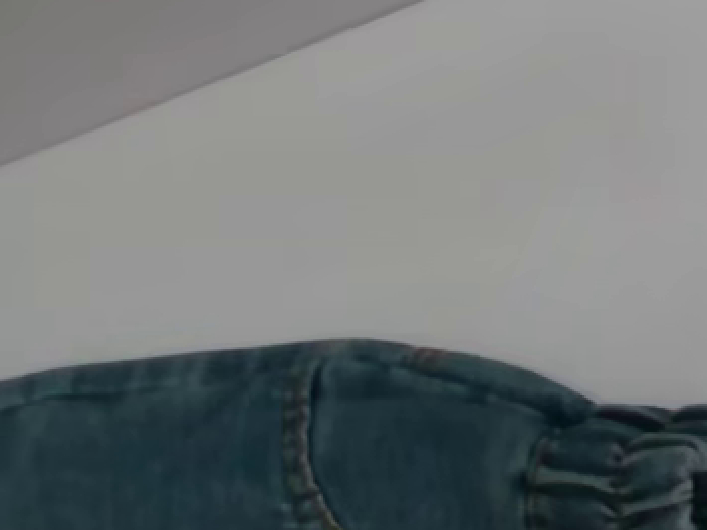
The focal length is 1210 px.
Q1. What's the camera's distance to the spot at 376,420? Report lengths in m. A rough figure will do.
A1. 0.35 metres.

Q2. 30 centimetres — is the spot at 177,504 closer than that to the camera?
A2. No.

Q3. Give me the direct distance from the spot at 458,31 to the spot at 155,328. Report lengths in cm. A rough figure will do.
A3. 15 centimetres.

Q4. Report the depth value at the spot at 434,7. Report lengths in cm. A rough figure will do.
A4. 45 centimetres.

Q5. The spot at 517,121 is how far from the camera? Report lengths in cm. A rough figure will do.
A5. 40 centimetres.

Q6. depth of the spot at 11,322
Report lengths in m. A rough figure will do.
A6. 0.47 metres.

